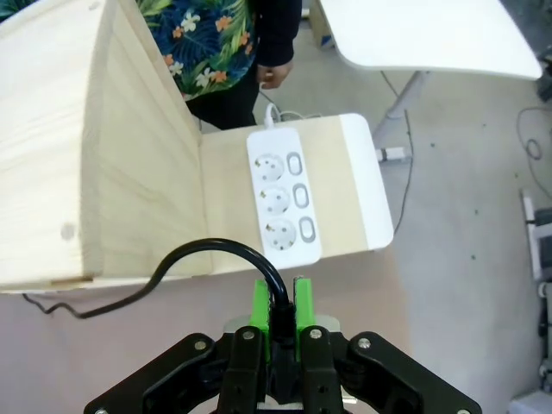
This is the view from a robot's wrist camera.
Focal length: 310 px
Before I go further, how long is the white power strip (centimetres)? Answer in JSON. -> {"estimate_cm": 17.6}
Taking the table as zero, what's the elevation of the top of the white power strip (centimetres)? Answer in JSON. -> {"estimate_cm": 9.3}
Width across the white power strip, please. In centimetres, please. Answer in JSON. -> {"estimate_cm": 6.8}
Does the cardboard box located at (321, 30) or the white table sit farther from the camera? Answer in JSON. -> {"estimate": "cardboard box"}
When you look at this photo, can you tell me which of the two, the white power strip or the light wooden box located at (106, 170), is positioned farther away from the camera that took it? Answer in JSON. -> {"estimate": "white power strip"}
